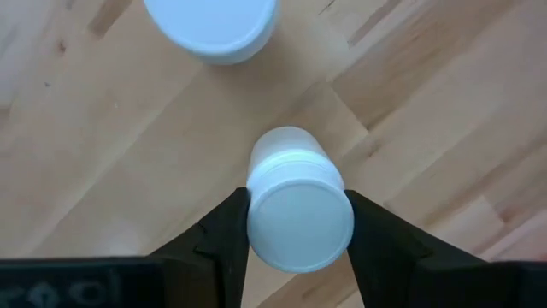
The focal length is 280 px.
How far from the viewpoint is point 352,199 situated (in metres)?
0.096

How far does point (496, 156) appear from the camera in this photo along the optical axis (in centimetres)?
17.8

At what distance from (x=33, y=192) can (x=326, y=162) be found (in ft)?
0.553

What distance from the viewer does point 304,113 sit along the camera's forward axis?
0.517ft

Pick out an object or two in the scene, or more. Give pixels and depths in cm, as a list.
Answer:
- pale planked wooden counter (102,171): 15.7 cm

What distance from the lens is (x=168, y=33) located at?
0.244 ft

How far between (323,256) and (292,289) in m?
0.119

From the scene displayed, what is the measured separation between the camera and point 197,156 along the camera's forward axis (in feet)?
0.524

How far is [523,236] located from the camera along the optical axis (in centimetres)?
20.1

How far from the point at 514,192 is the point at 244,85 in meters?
0.195

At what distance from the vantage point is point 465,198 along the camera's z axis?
18.6 cm

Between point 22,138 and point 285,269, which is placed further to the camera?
point 22,138

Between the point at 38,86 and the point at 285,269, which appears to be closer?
the point at 285,269

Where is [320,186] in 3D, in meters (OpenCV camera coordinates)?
(0.014, 0.009, 0.088)

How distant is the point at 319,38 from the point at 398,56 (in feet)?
0.152

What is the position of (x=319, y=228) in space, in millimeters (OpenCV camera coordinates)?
(14, 24, 92)

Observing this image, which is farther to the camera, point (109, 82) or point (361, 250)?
point (109, 82)

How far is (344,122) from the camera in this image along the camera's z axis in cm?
16.1
